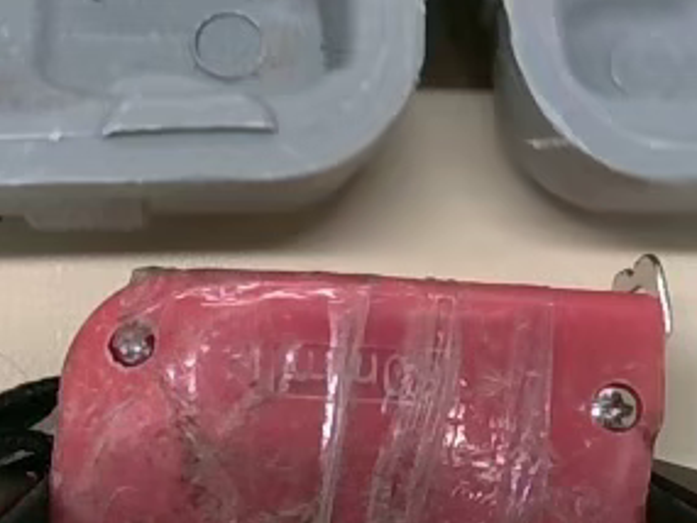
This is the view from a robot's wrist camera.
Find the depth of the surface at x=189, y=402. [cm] 8.5
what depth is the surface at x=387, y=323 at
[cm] 8.9
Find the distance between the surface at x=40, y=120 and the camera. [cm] 8.8
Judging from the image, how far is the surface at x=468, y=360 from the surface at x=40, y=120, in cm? 4.5
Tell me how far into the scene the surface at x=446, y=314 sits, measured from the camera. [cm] 9.0
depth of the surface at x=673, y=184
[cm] 9.2
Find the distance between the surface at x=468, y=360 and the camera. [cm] 8.8
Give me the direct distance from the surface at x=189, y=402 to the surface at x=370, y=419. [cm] 1.6
